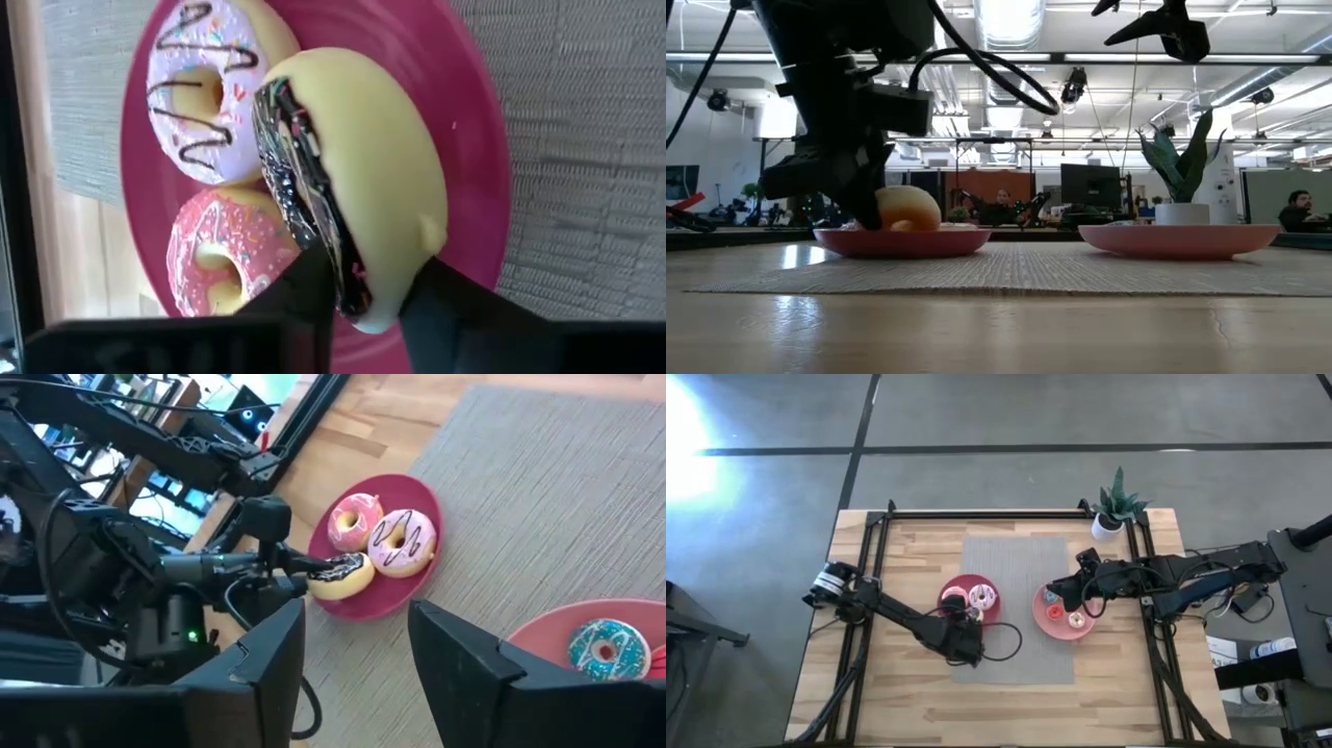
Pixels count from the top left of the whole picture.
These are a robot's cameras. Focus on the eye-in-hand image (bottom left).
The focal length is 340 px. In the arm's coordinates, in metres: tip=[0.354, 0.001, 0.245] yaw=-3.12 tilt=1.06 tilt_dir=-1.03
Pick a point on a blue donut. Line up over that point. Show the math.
Blue donut: pixel (603, 649)
Spot straight below the gripper: (545, 694)
Offset right in the picture: about 0.050 m
Offset up in the picture: about 0.023 m
Picture right, in the arm's axes = (cos(yaw), sin(yaw)) = (cos(-3.12), sin(-3.12)) = (-1.000, -0.022)
Picture up, in the arm's axes = (-sin(yaw), cos(yaw)) = (0.022, -1.000)
Move = offset right * picture right + offset up * picture up = 0.050 * (-1.000, -0.022) + 0.023 * (0.022, -1.000) = (-0.049, -0.024) m
New position = tip + move = (0.354, 0.001) + (-0.049, -0.024) = (0.305, -0.023) m
Length of the move = sqrt((-0.049)^2 + (-0.024)^2) = 0.055 m
Already lined up (within 0.02 m)? 0.055 >= 0.02, so no
